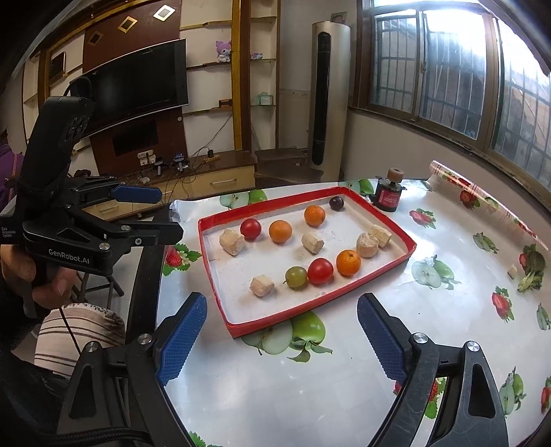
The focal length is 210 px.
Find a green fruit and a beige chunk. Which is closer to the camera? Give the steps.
Green fruit: pixel (295, 276), depth ≈ 25.2 cm
Beige chunk: pixel (232, 241), depth ≈ 29.1 cm
Comparison: 25.2 < 29.1
Answer: green fruit
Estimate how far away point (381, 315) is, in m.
0.086
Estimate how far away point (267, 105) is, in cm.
178.5
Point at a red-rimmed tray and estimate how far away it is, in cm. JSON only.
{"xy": [245, 312], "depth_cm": 23.3}
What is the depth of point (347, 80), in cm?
148.3
